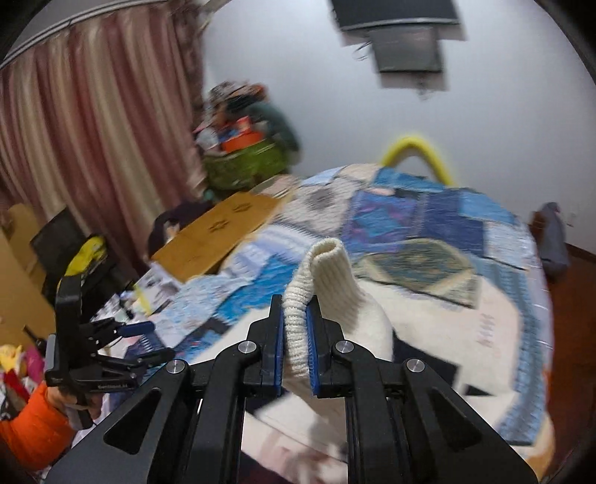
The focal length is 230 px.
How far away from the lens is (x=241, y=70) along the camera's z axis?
1492 mm

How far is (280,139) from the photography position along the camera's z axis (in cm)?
162.5

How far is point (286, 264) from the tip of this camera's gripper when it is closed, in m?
0.479

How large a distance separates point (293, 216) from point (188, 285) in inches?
14.89

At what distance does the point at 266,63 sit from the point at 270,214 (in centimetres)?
140.2

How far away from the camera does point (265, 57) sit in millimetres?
1315

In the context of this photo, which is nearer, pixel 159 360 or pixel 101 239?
pixel 159 360

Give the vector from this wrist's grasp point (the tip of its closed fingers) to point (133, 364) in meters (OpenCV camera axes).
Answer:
(-0.166, 0.086, 0.047)

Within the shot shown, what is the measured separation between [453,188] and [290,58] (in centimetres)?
142.5

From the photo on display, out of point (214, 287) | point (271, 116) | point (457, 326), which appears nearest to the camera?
point (457, 326)

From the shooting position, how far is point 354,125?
1.339 m

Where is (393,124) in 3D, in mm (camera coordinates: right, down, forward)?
(636, -761, 1173)

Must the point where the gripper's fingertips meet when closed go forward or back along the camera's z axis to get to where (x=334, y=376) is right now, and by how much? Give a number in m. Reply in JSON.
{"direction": "back", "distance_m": 0.060}

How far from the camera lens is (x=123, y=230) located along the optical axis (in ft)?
4.470

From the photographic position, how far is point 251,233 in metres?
0.718

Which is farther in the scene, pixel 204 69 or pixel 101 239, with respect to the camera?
pixel 204 69

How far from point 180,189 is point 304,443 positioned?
6.094ft

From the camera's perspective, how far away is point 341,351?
3.00 inches

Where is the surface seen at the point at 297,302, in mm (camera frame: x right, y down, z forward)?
(3, 27, 111)

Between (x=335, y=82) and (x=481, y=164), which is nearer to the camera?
(x=481, y=164)

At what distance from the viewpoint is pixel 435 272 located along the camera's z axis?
343mm

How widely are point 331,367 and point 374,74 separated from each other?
1.522 m

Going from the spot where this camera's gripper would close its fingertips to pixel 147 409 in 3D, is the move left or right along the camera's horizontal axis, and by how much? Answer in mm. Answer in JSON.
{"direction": "left", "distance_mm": 47}

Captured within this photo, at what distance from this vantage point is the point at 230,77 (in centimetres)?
159.2

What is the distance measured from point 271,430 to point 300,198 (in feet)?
2.264

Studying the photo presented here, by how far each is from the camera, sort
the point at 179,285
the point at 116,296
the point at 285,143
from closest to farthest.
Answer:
the point at 179,285, the point at 116,296, the point at 285,143

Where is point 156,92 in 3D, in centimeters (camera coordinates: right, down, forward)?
(-109.5, -126.6, 131.9)
